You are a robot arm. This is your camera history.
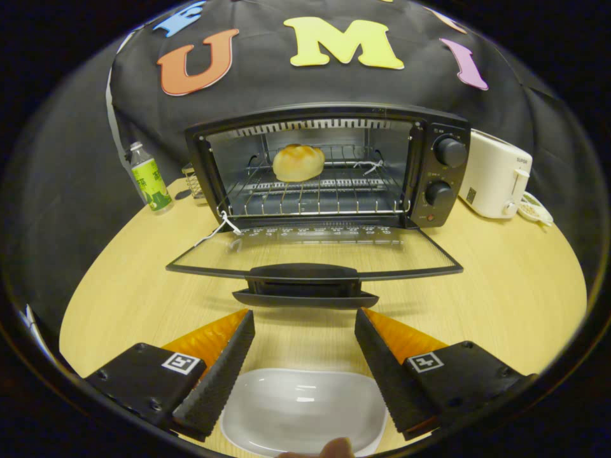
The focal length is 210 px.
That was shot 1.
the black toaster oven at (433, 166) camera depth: 19 centimetres
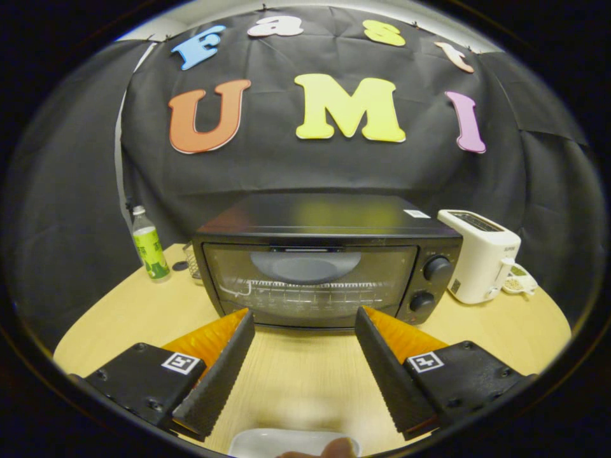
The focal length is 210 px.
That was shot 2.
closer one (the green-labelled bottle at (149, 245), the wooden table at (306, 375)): the wooden table
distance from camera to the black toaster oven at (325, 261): 21 centimetres
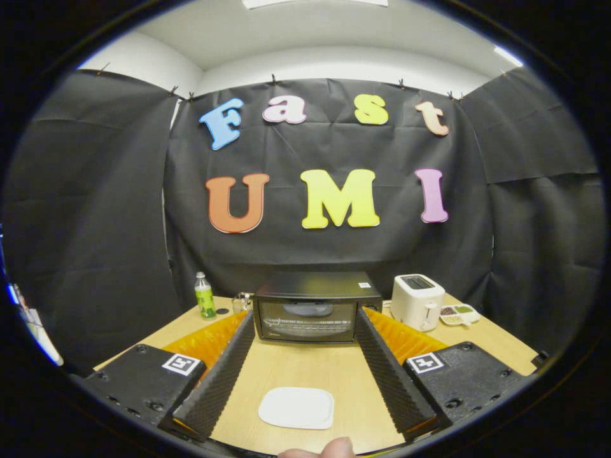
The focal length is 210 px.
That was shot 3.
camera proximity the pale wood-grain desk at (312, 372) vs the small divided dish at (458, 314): the pale wood-grain desk
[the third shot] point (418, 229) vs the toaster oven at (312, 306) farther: point (418, 229)
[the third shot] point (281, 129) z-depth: 93 centimetres
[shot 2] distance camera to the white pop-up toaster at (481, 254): 25 centimetres
